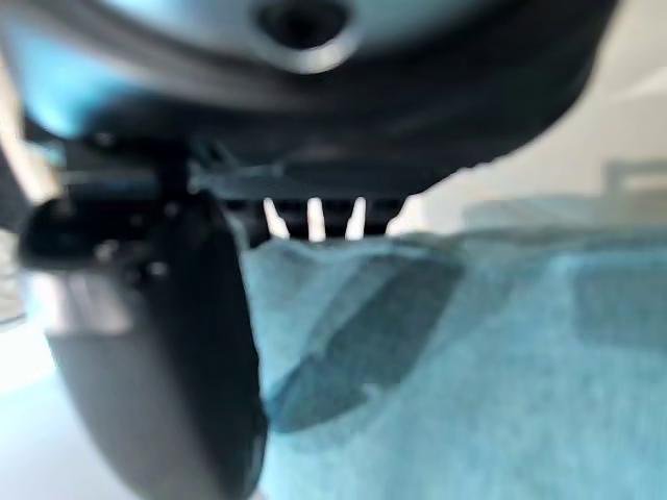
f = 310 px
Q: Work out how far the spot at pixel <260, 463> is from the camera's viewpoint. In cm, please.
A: 7.7cm
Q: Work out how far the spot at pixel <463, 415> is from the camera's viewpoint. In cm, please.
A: 7.0cm
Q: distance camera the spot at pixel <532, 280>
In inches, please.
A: 3.3in
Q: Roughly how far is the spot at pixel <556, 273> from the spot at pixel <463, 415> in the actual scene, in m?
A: 0.045m
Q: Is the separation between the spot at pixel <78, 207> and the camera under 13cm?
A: Yes
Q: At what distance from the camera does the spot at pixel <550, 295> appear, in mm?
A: 80mm
